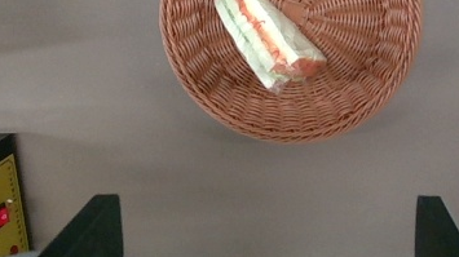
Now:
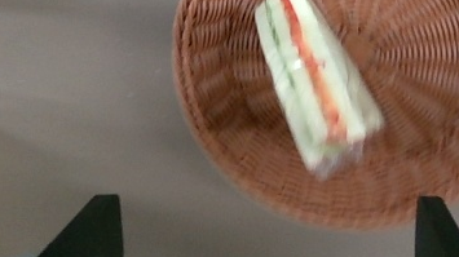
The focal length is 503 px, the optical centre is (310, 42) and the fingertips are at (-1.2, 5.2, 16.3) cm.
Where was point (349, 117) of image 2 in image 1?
[286, 49]
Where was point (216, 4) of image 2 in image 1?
[186, 3]
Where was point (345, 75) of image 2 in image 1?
[281, 26]
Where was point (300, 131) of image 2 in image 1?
[257, 67]
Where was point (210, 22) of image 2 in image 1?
[184, 17]
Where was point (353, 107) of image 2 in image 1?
[288, 43]
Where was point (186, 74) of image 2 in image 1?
[177, 56]
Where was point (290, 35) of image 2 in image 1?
[239, 10]
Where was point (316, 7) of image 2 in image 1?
out of view
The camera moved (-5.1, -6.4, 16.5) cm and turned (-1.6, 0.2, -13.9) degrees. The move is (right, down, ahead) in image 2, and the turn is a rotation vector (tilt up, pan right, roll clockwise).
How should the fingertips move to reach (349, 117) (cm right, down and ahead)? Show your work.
In image 1: (286, 49)
Lens distortion: small
Corrected for the turn = (286, 49) rotated by (1.6, -0.2, 13.9) degrees = (285, 29)
Disparity in y = 29 - 117 = -88 px
Pixels from centre = 29 - 42 = -13 px
Depth = (focal length * move down - pixels from centre * move ahead) / disparity = (503 * (-6.4) - (-13) * 16.5) / (-88) = (-3219.2 - (-214.5)) / (-88) = -3004.7 / (-88) = 34.1 cm
Right of the camera = (x - centre x) * depth / focal length = (349 - 310) * 34.1 / 503 = 2.6 cm
Down from the camera = (y - centre y) * depth / focal length = (117 - 42) * 34.1 / 503 = 5.1 cm
Offset = (right, down, depth) - fingertips = (2.6, 5.1, 34.1) - (-1.2, 5.2, 16.3) = (3.8, -0.1, 17.8) cm
Is that point where the fingertips would close? no
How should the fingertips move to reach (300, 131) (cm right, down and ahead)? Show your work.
In image 1: (257, 67)
Lens distortion: small
Corrected for the turn = (257, 67) rotated by (1.6, -0.2, 13.9) degrees = (253, 39)
Disparity in y = 39 - 131 = -92 px
Pixels from centre = 39 - 42 = -3 px
Depth = (focal length * move down - pixels from centre * move ahead) / disparity = (503 * (-6.4) - (-3) * 16.5) / (-92) = (-3219.2 - (-49.5)) / (-92) = -3169.7 / (-92) = 34.5 cm
Right of the camera = (x - centre x) * depth / focal length = (300 - 310) * 34.5 / 503 = -0.7 cm
Down from the camera = (y - centre y) * depth / focal length = (131 - 42) * 34.5 / 503 = 6.1 cm
Offset = (right, down, depth) - fingertips = (-0.7, 6.1, 34.5) - (-1.2, 5.2, 16.3) = (0.5, 0.9, 18.2) cm
Is that point where the fingertips would close? no
